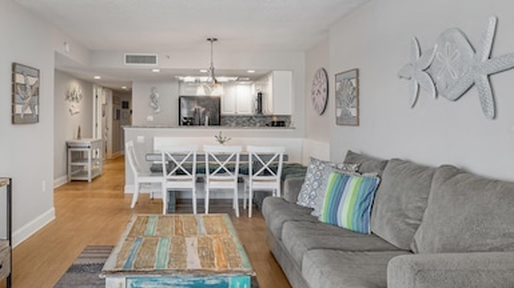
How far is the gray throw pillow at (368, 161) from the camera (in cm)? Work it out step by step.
Edge pixels: (344, 157), (384, 169)
Actual span ≈ 34.6 cm
Apparent span = √((384 - 344)² + (169 - 157)²) = 42 px
Focal length ≈ 380 px
Distance from the camera = focal length · actual span / apparent span = 380 · 34.6 / 42 = 313.0 cm
